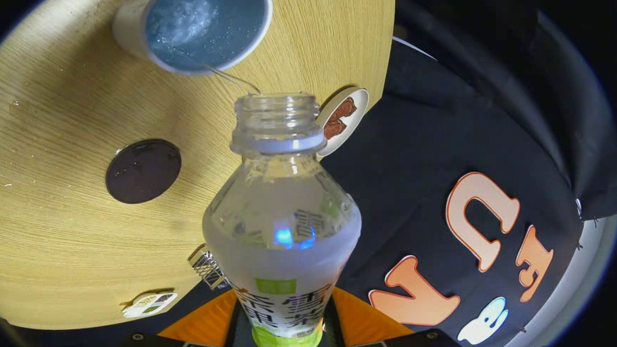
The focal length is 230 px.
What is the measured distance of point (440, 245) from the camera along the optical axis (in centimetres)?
54.3

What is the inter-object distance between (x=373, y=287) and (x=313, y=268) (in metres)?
0.569

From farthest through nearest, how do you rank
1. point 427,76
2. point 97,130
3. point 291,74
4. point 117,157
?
1. point 427,76
2. point 291,74
3. point 117,157
4. point 97,130

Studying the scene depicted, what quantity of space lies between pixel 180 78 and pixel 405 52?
3.109 feet

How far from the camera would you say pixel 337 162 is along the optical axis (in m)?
0.666

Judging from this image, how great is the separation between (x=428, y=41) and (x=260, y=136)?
36.55 inches

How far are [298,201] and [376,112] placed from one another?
2.368ft

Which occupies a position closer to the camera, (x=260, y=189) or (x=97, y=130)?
(x=260, y=189)

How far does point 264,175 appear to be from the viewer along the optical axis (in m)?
0.075

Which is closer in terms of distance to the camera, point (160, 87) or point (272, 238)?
point (272, 238)

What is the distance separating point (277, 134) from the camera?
70mm

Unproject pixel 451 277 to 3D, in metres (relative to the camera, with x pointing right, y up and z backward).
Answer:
(0.418, -0.323, -0.501)

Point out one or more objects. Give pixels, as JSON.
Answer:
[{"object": "cup", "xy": [196, 19]}]

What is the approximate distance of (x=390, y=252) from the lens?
0.553m

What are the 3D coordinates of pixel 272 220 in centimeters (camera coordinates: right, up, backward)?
(-1.1, -1.7, -7.0)

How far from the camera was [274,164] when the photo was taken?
7.5 cm

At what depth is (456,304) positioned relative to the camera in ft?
1.527

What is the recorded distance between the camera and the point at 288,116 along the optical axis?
2.74 inches
